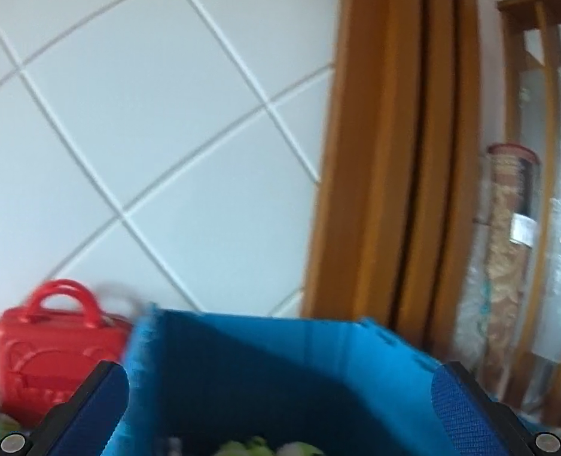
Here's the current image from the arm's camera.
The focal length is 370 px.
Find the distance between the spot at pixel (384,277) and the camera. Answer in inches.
about 33.5 in
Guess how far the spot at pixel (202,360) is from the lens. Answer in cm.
about 59.9 cm
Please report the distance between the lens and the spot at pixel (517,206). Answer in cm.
about 103.4 cm
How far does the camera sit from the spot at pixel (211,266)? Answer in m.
about 0.833 m
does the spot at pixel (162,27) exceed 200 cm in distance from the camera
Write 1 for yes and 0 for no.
0
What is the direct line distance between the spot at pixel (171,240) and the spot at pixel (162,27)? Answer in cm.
about 49.7 cm
